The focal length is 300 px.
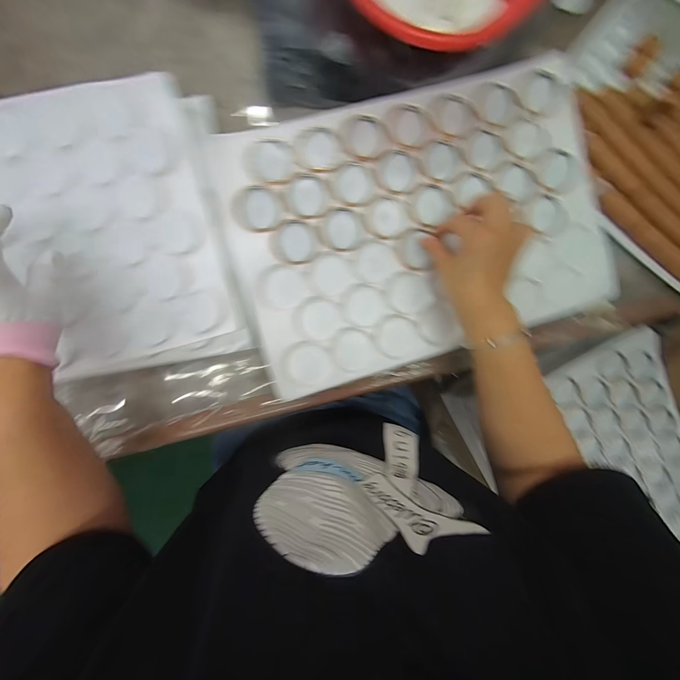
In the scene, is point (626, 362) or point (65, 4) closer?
point (65, 4)

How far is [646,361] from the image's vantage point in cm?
52.1

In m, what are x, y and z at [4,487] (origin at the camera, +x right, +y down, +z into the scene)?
(-0.286, 0.126, 0.255)

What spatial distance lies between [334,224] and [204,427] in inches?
11.75

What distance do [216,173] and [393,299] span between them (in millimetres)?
252

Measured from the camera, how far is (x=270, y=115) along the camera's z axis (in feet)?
1.136

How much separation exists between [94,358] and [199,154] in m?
0.263

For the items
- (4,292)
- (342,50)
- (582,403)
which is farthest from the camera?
(582,403)

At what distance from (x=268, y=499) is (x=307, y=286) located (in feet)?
0.729

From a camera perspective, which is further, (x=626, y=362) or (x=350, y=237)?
(x=626, y=362)

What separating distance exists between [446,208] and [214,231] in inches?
10.99

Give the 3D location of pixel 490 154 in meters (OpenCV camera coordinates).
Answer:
(0.187, -0.230, 0.371)

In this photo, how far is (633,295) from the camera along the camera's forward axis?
0.445 meters

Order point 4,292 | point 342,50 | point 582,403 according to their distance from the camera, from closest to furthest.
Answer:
point 4,292
point 342,50
point 582,403

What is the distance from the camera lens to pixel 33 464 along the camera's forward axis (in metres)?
0.265

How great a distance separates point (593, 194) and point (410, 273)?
265mm

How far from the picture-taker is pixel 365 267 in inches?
14.10

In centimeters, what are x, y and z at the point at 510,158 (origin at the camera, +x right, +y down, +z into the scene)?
(21.3, -22.8, 37.6)

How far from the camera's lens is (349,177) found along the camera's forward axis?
1.149 feet

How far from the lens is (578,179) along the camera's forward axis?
1.242 feet

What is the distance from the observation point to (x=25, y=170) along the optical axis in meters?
0.321

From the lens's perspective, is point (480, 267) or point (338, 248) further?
point (338, 248)

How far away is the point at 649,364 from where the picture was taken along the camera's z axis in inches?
20.54
